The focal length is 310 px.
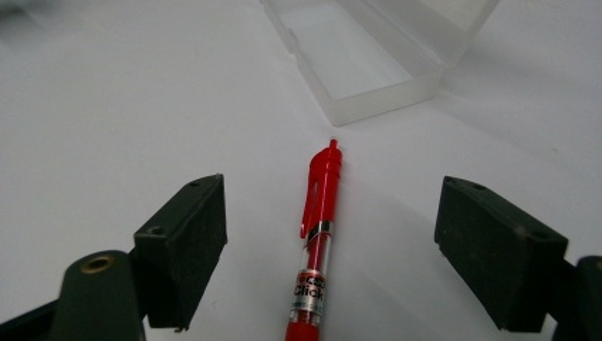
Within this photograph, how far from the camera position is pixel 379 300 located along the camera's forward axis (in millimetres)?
122

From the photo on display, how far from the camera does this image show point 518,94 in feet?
0.624

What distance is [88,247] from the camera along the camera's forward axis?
0.150 meters

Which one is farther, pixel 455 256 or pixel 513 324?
pixel 455 256

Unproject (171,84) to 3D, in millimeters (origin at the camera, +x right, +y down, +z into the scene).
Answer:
(-98, -65, 233)

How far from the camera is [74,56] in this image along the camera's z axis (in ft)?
0.912

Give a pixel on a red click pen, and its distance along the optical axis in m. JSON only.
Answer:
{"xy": [317, 228], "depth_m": 0.133}

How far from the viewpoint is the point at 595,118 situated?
0.565 ft

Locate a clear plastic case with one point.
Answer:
(362,54)

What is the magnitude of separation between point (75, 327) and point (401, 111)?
0.183 metres

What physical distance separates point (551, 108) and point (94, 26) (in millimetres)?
401

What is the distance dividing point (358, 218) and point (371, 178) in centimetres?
2.5

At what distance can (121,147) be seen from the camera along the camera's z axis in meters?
0.194

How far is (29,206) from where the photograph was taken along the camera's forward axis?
17.0 centimetres

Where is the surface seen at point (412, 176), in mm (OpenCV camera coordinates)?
(57, 3, 158)

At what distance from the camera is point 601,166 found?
15.2 cm

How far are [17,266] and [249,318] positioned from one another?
11.9 centimetres

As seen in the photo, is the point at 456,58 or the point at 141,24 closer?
the point at 456,58

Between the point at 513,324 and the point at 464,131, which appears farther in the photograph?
the point at 464,131
